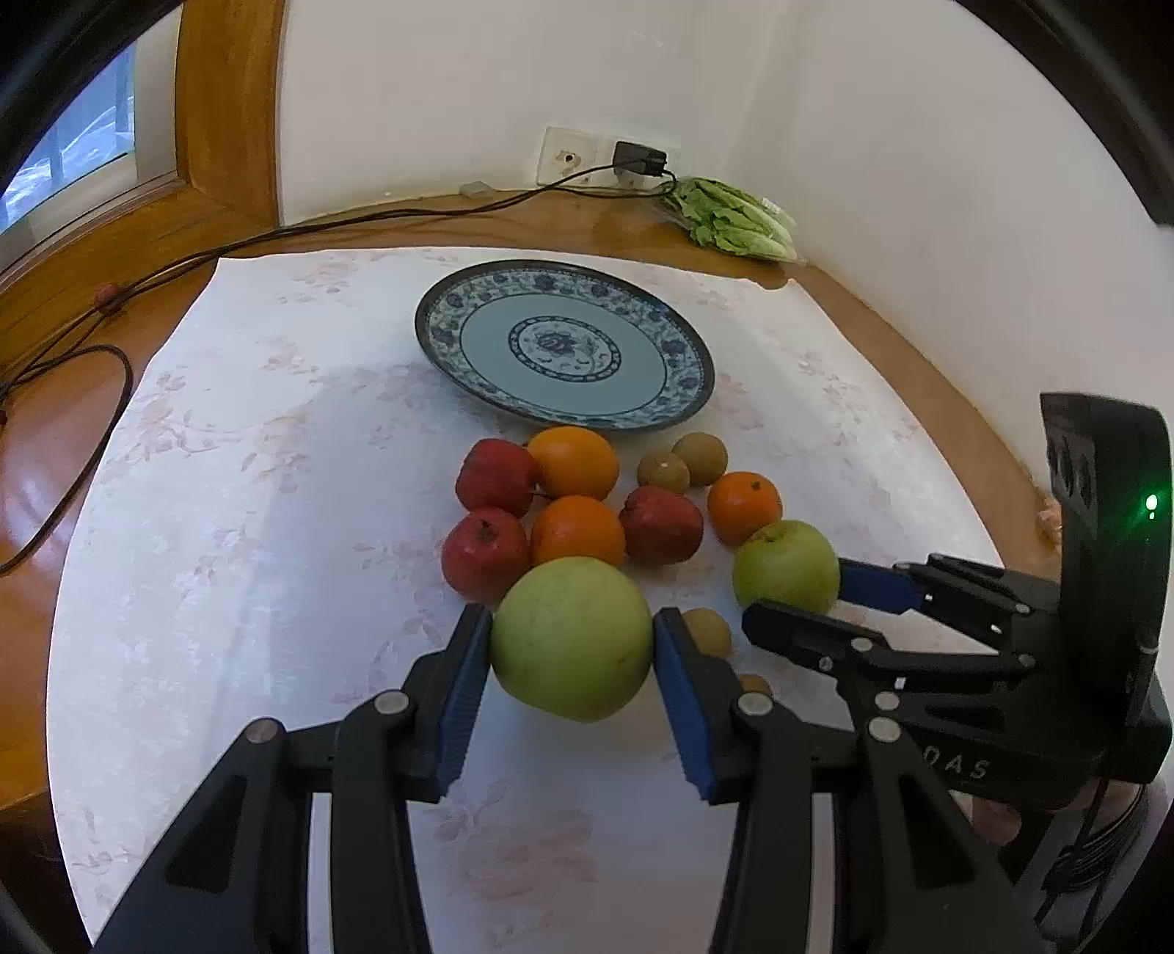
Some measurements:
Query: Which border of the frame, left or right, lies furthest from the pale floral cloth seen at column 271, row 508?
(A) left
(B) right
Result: B
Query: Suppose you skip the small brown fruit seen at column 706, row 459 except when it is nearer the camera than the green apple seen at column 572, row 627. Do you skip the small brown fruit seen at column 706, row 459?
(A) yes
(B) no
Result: A
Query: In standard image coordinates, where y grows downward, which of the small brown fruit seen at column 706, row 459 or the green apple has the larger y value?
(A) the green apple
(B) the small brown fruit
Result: A
